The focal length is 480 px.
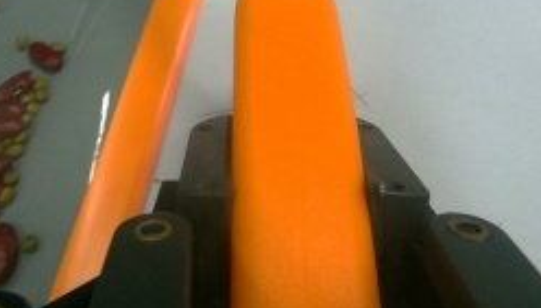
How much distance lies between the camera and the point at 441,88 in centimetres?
17.4

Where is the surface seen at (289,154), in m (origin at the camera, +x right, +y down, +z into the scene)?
(0.003, 0.000, 0.084)

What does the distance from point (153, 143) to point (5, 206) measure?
0.161 ft

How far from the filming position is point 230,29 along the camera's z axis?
0.177 metres

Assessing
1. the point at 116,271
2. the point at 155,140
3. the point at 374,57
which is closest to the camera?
the point at 116,271

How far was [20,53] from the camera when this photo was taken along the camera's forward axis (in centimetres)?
16.5

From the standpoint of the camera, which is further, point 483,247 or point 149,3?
point 149,3

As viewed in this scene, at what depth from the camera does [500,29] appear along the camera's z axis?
0.616 ft

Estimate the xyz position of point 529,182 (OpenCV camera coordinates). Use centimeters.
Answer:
(8.4, 0.9, 16.1)

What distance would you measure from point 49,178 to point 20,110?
1.08 inches

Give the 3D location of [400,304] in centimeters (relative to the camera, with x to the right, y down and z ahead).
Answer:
(2.1, 2.5, 8.2)

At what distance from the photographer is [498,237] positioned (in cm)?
7.2

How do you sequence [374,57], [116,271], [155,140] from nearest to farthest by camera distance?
[116,271]
[155,140]
[374,57]

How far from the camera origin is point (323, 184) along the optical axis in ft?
0.269

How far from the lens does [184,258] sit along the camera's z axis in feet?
0.213

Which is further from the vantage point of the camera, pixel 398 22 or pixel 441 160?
pixel 398 22

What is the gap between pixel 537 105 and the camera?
174mm

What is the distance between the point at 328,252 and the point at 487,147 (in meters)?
0.111

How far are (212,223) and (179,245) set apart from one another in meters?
0.011

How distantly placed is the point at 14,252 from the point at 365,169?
10.7cm

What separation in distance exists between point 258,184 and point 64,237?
0.281 ft

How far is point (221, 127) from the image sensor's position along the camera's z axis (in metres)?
0.105
